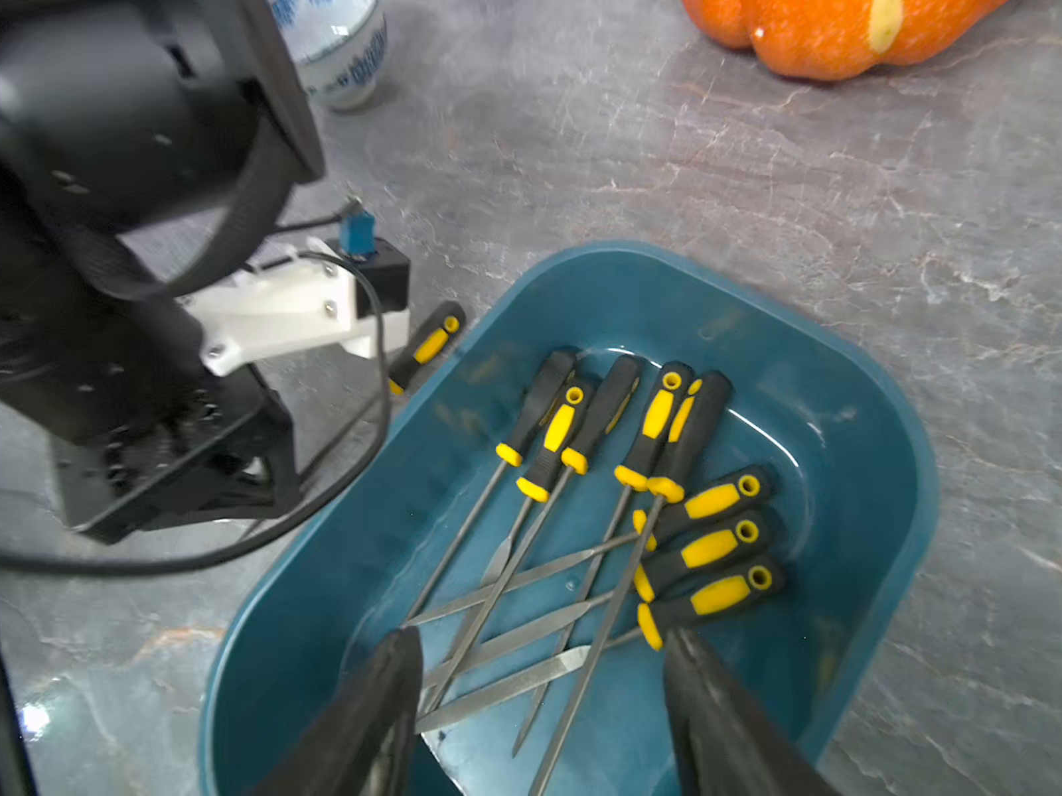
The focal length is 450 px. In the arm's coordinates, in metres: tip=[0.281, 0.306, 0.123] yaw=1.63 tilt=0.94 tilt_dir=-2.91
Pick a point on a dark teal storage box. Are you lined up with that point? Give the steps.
Dark teal storage box: at (822, 418)
Going straight down, the gripper lands at: (600, 640)
Error right in the picture: about 0.097 m
Error up in the picture: about 0.076 m
Picture right, in the arm's axes = (cos(yaw), sin(yaw)) = (cos(1.63), sin(1.63)) = (-0.059, 0.998)
Picture up, in the arm's axes = (-sin(yaw), cos(yaw)) = (-0.998, -0.059)
Move = error right * picture right + error up * picture up = 0.097 * (-0.059, 0.998) + 0.076 * (-0.998, -0.059) = (-0.082, 0.092) m
Goal = tip + move = (0.281, 0.306) + (-0.082, 0.092) = (0.199, 0.398) m
Distance to move = sqrt((-0.082)^2 + 0.092^2) = 0.123 m
Lined up (within 0.02 m)? 0.123 >= 0.02, so no
